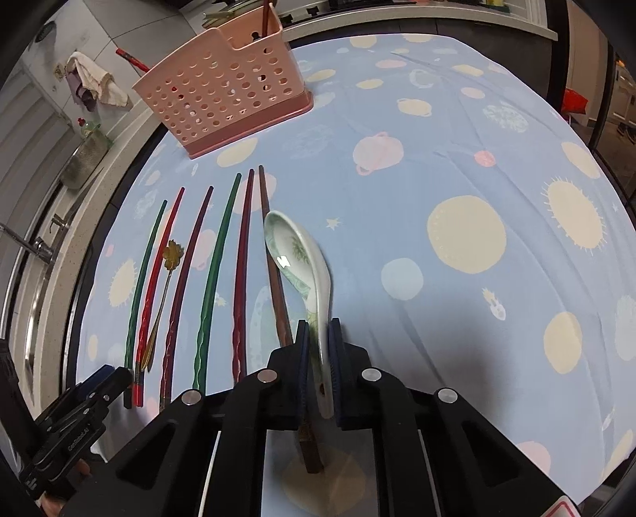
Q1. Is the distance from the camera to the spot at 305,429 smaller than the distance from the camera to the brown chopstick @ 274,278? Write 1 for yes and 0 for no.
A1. 1

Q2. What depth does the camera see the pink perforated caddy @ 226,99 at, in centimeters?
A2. 21.4

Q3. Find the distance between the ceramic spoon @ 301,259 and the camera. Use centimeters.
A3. 14.8

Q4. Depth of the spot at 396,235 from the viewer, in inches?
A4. 5.6

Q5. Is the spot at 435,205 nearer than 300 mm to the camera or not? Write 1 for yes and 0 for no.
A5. 1

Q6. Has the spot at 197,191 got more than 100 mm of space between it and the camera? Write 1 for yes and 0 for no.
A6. 1

